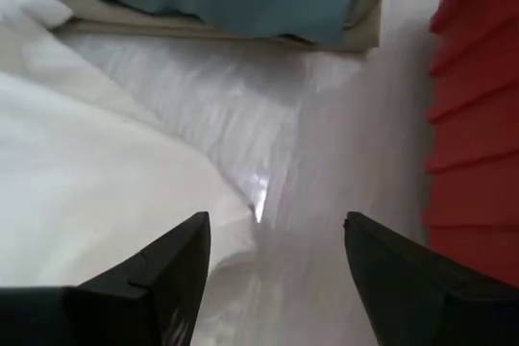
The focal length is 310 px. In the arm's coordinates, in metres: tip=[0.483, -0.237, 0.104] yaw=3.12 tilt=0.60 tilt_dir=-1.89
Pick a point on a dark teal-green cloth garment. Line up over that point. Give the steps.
Dark teal-green cloth garment: at (308, 19)
Going straight down, the gripper lands at: (236, 233)
Error right in the picture ≈ 0.030 m
Error up in the picture ≈ 0.113 m
Picture right, in the arm's axes = (cos(yaw), sin(yaw)) = (cos(3.12), sin(3.12)) = (-1.000, 0.022)
Picture up, in the arm's axes = (-sin(yaw), cos(yaw)) = (-0.022, -1.000)
Move = error right × picture right + error up × picture up = 0.030 × (-1.000, 0.022) + 0.113 × (-0.022, -1.000) = (-0.032, -0.112) m
New position = tip + move = (0.483, -0.237) + (-0.032, -0.112) = (0.451, -0.349) m
Length of the move = √((-0.032)² + (-0.112)²) = 0.116 m
Lined up to begin with (within 0.02 m)? 0.116 ≥ 0.02, so no
